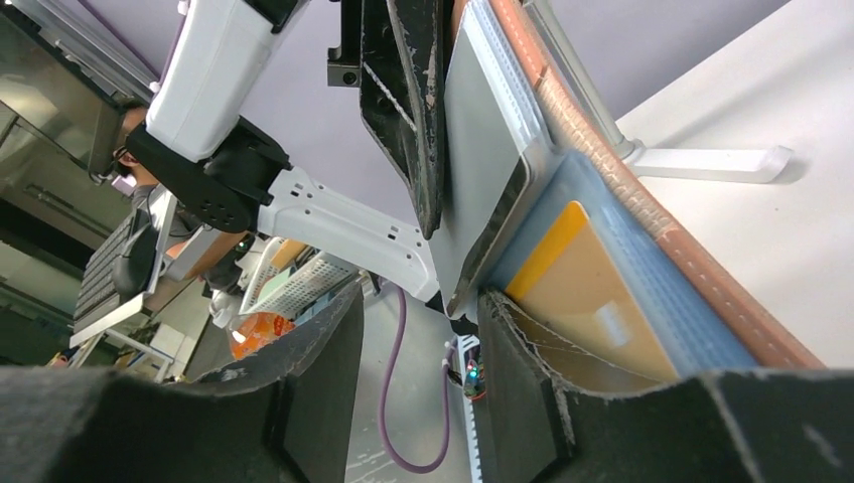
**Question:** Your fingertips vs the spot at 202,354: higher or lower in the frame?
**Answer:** higher

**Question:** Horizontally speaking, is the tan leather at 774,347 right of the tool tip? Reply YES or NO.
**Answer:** YES

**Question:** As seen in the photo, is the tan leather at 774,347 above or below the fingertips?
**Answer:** below

